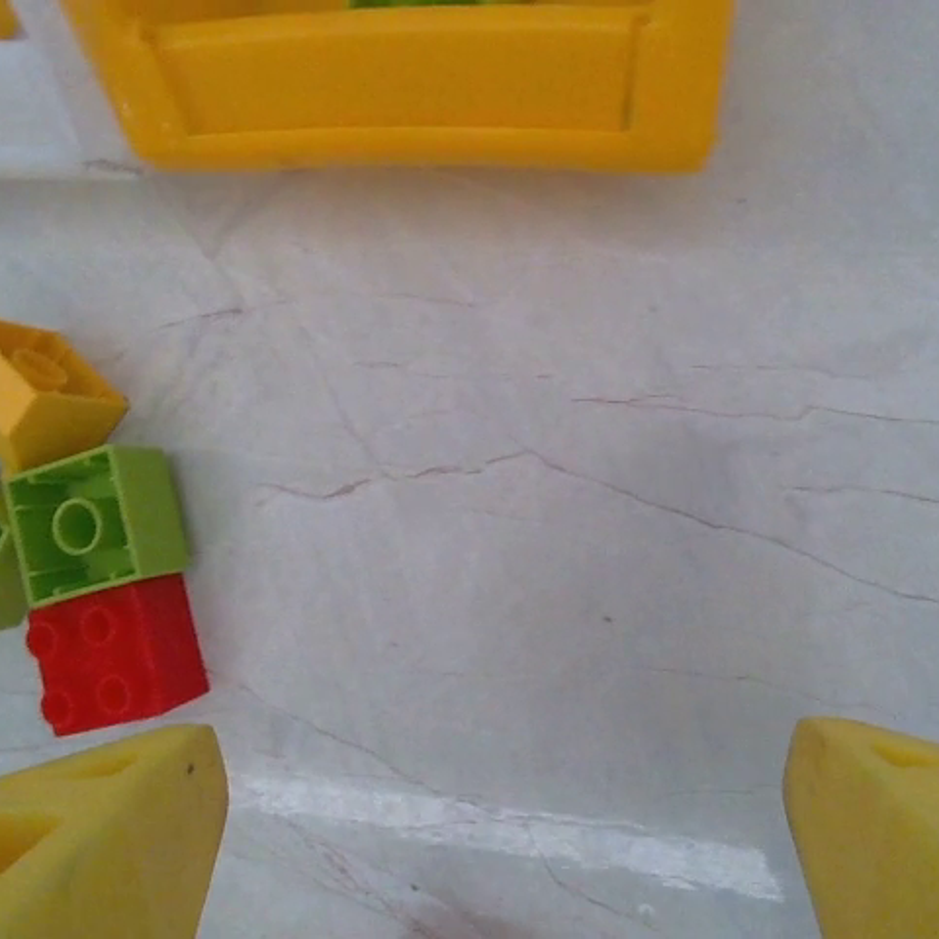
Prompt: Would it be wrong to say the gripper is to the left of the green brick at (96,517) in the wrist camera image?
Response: Yes

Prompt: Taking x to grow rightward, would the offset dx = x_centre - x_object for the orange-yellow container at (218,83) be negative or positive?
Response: Positive

